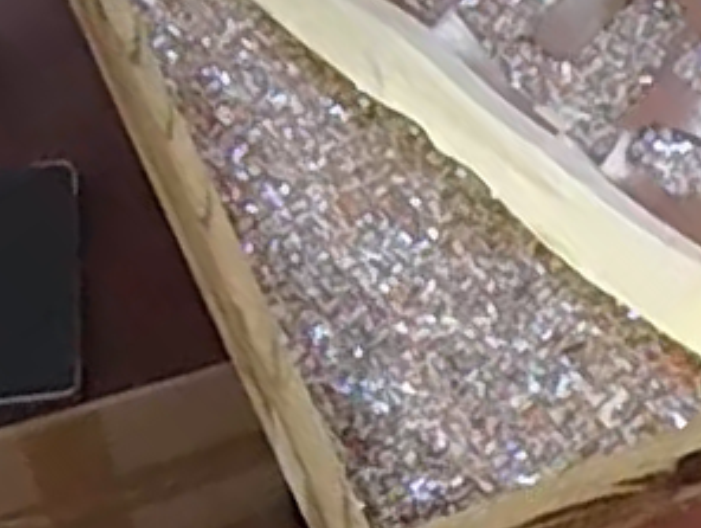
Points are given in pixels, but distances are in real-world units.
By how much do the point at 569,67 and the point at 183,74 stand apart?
0.18 metres

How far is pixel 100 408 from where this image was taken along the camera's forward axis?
2.549ft

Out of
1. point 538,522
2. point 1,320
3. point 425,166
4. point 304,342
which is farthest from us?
point 1,320

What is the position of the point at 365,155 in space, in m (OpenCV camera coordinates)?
(0.007, -0.048, 0.625)

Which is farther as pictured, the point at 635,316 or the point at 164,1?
the point at 164,1

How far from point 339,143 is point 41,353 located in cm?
23.0

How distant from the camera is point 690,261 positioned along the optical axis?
0.60 meters

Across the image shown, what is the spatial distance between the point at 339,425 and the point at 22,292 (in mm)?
280

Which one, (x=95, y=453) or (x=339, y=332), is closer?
(x=339, y=332)

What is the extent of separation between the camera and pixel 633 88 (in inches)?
25.72

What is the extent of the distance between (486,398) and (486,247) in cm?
7.6

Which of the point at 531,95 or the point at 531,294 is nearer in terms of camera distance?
the point at 531,294

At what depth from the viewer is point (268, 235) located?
1.932 ft

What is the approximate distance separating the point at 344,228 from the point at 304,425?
4.77 inches

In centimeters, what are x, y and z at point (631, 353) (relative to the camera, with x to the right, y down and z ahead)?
(10.9, 3.5, 56.4)

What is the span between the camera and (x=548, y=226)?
0.61 meters

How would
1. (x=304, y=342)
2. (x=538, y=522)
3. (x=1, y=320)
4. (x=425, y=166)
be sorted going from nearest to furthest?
(x=538, y=522)
(x=304, y=342)
(x=425, y=166)
(x=1, y=320)

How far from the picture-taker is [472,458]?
537 millimetres

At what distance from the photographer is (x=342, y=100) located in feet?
2.11

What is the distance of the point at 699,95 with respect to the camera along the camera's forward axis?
2.133 feet

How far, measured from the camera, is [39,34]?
0.89 meters

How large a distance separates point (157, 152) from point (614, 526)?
0.23 m

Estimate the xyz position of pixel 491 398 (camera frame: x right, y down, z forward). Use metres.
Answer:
(0.054, 0.052, 0.551)
